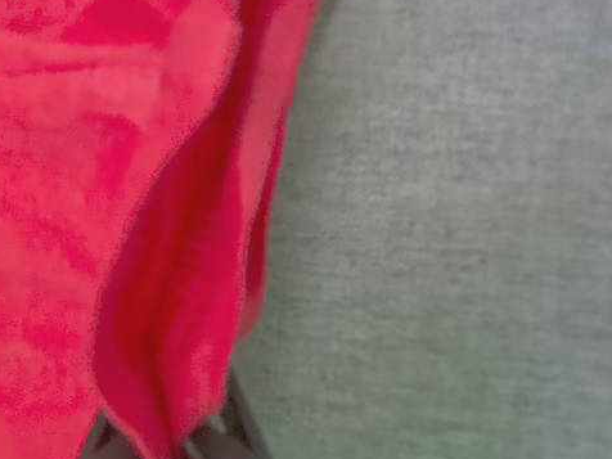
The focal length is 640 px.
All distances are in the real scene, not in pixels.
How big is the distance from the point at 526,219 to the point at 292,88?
0.159 ft

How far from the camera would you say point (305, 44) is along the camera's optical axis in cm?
13.0

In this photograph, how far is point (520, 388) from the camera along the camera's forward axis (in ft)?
0.392

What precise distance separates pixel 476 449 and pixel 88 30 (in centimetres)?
10.7

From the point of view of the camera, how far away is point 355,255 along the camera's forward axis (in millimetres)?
122

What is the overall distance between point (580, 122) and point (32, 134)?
0.102 m

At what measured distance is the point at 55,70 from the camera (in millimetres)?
120

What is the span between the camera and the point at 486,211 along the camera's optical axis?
0.409ft

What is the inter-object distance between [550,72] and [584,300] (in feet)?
0.137

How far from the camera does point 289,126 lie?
0.415ft

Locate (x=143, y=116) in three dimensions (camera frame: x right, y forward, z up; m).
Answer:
(-0.030, 0.117, 0.021)

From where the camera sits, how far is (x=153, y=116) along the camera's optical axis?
0.115m

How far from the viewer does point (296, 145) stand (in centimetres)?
12.6

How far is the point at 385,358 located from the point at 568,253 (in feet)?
0.121

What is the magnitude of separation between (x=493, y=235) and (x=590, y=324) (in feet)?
0.075

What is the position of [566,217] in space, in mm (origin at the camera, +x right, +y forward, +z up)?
(45, 125, 1)

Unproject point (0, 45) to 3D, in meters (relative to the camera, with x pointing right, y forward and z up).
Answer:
(-0.060, 0.121, 0.037)

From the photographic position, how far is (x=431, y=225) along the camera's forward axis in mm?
124
